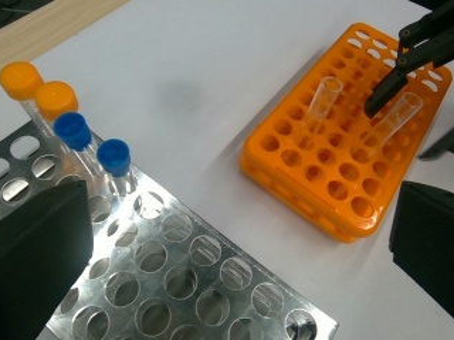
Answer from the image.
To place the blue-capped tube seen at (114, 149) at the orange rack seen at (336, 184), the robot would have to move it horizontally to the right in the image.
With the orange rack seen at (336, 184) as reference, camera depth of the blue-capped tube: closer.
